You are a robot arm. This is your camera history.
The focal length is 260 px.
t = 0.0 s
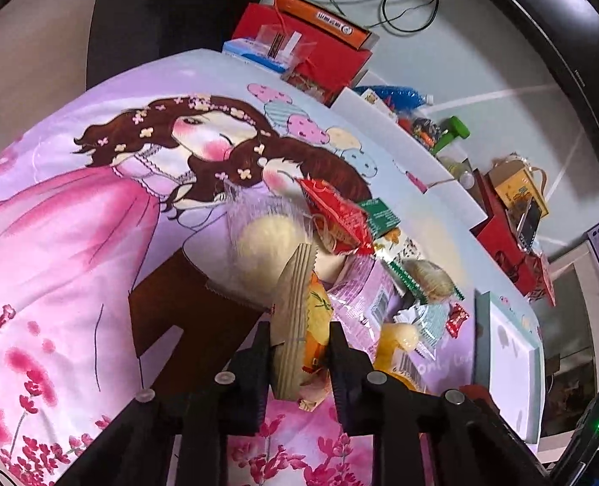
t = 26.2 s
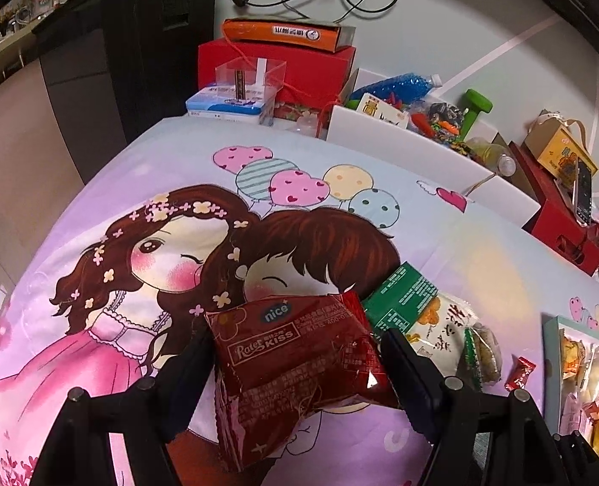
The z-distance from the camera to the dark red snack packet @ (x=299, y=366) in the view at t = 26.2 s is 3.4 in.
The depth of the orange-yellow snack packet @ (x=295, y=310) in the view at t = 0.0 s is 3.9 in.
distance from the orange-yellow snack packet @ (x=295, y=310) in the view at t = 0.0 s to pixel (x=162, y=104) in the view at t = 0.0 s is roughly 10.5 in
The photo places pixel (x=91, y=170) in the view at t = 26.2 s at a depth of 19.7 in.
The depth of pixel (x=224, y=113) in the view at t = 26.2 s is 15.1 in.
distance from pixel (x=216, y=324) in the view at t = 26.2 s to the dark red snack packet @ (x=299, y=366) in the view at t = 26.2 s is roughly 1.5 in
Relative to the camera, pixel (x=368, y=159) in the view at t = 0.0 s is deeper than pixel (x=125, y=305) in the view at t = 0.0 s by 9.0 in.
